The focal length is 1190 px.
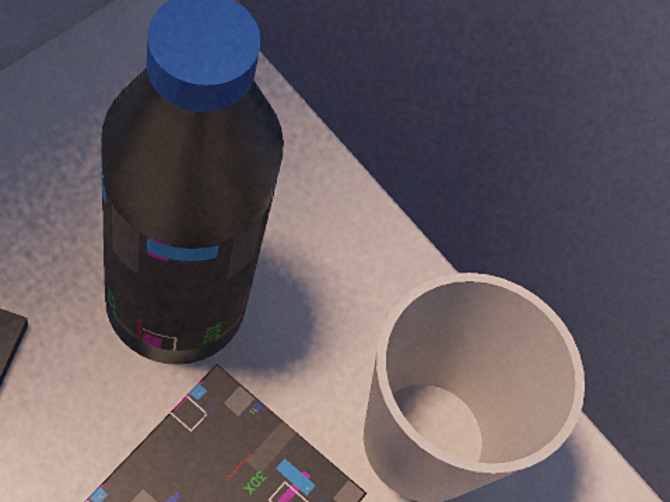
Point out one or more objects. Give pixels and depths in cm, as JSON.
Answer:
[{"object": "box", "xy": [209, 498], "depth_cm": 40.6}, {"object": "bottle", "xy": [188, 182], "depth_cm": 33.9}, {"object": "cup", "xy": [469, 386], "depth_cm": 45.4}]

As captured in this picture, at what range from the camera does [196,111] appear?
31.8 cm

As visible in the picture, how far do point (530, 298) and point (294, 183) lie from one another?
133 millimetres

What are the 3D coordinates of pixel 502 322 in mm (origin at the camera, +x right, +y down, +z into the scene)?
(58, 25, 417)

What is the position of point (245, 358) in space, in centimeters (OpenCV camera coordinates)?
(-3.5, 4.2, 46.0)

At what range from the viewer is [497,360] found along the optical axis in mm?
433

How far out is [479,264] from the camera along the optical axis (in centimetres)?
109.1

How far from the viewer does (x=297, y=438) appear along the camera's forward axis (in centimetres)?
42.1

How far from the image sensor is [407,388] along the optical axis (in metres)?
0.46

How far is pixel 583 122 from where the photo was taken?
86.4cm

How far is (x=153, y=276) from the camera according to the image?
38.6 centimetres

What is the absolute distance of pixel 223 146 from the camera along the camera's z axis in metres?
0.33
